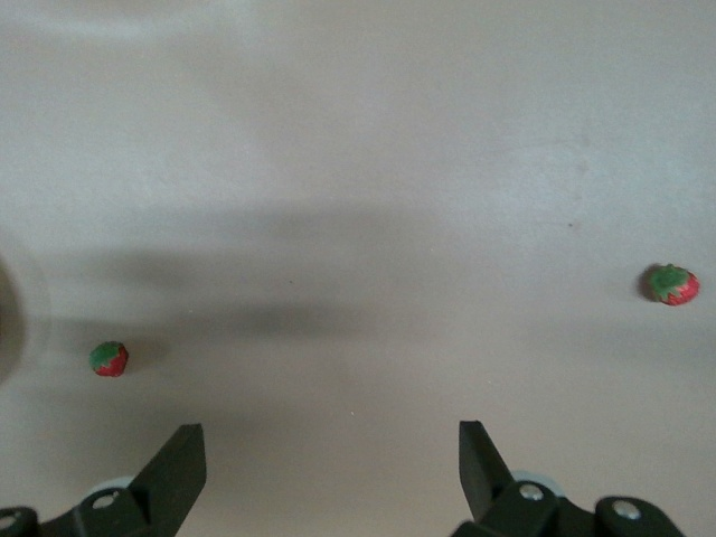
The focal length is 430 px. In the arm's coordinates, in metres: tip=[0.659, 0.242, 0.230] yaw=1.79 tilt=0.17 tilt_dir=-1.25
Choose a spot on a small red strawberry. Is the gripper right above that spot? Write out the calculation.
Small red strawberry: at (675, 285)
Where the gripper would land: (390, 302)
Gap right in the image ≈ 0.223 m
Gap up in the image ≈ 0.022 m
Image right, in the arm's axes = (cos(yaw), sin(yaw)) = (cos(1.79), sin(1.79)) = (-0.217, 0.976)
Image up, in the arm's axes = (-sin(yaw), cos(yaw)) = (-0.976, -0.217)
Move = gap right × image right + gap up × image up = 0.223 × (-0.217, 0.976) + 0.022 × (-0.976, -0.217) = (-0.070, 0.213) m
Target = tip + move = (0.659, 0.242) + (-0.070, 0.213) = (0.589, 0.455) m
Length of the move = √((-0.070)² + 0.213²) = 0.224 m
Lined up (within 0.02 m)? 0.224 ≥ 0.02, so no
